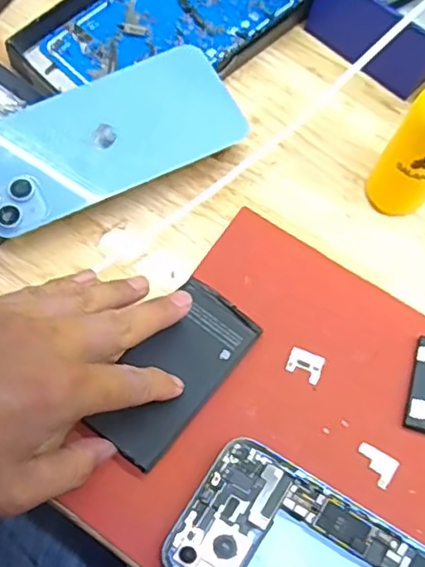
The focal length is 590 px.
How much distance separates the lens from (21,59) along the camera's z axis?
0.38 metres

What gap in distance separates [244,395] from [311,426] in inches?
1.43

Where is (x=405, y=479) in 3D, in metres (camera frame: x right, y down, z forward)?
(0.095, 0.099, 0.302)

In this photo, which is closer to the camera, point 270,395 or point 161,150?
point 270,395

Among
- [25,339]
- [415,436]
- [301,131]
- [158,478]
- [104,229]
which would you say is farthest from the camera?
[301,131]

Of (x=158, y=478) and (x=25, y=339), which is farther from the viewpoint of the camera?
(x=158, y=478)

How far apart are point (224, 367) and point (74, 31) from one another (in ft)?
0.78

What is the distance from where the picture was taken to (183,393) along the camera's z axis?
0.30 meters

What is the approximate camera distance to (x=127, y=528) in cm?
27.1

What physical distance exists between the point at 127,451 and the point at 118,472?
0.01 metres

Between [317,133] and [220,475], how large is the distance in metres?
0.22

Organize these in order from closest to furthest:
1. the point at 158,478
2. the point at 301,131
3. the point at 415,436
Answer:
1. the point at 158,478
2. the point at 415,436
3. the point at 301,131

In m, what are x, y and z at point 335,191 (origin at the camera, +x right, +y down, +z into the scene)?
(0.069, -0.050, 0.386)

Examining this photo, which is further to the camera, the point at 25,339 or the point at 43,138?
the point at 43,138

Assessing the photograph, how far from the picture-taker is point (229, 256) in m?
0.34

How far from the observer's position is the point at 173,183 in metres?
0.37

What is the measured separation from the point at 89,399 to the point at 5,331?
42 mm

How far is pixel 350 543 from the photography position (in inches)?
10.87

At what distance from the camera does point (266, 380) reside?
0.32 m

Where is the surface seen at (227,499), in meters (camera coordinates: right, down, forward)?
(0.008, 0.105, 0.278)

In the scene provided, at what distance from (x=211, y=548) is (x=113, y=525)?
0.159ft

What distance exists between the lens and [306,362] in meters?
0.32

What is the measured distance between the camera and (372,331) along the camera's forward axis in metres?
0.34
